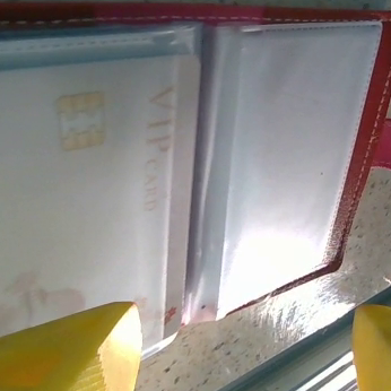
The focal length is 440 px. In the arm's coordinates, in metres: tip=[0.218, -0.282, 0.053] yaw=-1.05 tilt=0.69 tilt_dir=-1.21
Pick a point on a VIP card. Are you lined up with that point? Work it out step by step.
VIP card: pixel (24, 200)
Spot straight below the gripper: (172, 249)
Gap right in the image ≈ -0.028 m
Gap up in the image ≈ 0.029 m
Image right, in the arm's axes = (cos(yaw), sin(yaw)) = (cos(-1.05), sin(-1.05)) = (0.498, -0.867)
Image up, in the arm's axes = (-sin(yaw), cos(yaw)) = (0.867, 0.498)
Move = gap right × image right + gap up × image up = -0.028 × (0.498, -0.867) + 0.029 × (0.867, 0.498) = (0.011, 0.039) m
Goal = tip + move = (0.218, -0.282) + (0.011, 0.039) = (0.229, -0.243) m
Length of the move = √(0.011² + 0.039²) = 0.041 m
Lined up (within 0.02 m)? 0.041 ≥ 0.02, so no
